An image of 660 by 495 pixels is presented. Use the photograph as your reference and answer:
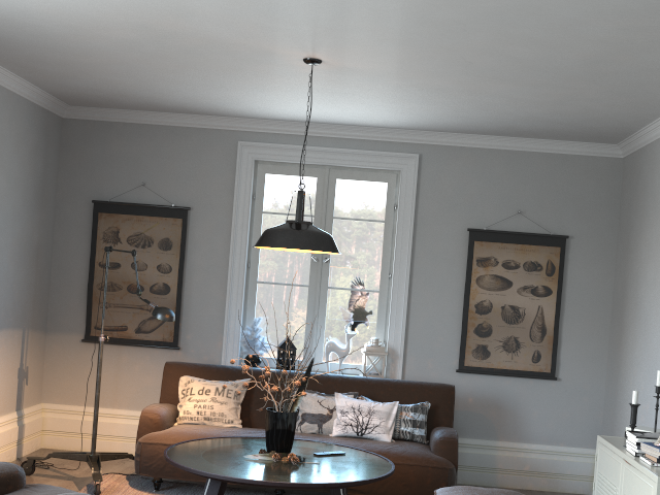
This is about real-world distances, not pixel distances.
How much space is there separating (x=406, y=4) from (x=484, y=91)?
1.69 m

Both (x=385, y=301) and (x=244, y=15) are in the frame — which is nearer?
(x=244, y=15)

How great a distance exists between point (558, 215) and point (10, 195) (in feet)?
13.4

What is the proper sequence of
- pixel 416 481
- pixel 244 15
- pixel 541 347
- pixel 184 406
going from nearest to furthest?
pixel 244 15, pixel 416 481, pixel 184 406, pixel 541 347

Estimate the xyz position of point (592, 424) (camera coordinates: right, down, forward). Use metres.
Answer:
(2.06, 1.39, 7.08)

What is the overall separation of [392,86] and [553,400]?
9.68 feet

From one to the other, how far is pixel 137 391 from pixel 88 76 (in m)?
2.55

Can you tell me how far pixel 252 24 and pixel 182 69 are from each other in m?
1.27

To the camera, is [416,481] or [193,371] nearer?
[416,481]

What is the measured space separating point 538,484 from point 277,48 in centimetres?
404

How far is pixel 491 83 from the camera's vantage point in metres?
5.40

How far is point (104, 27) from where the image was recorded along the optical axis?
192 inches

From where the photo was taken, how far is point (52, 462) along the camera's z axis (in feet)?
22.3

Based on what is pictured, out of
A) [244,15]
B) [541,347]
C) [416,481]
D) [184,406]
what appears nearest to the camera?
[244,15]

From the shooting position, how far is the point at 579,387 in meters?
7.10

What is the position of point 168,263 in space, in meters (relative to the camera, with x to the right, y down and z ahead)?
(-1.28, 0.13, 7.31)

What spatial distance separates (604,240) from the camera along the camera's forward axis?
7.14m

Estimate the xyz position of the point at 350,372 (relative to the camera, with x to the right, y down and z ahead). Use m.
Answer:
(0.16, 1.00, 7.26)

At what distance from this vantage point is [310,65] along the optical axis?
5.34 meters

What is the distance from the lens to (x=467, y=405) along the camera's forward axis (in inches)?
281

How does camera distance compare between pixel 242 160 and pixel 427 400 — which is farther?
pixel 242 160

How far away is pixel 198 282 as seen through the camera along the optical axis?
24.0 ft

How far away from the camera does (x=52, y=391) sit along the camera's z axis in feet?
24.1
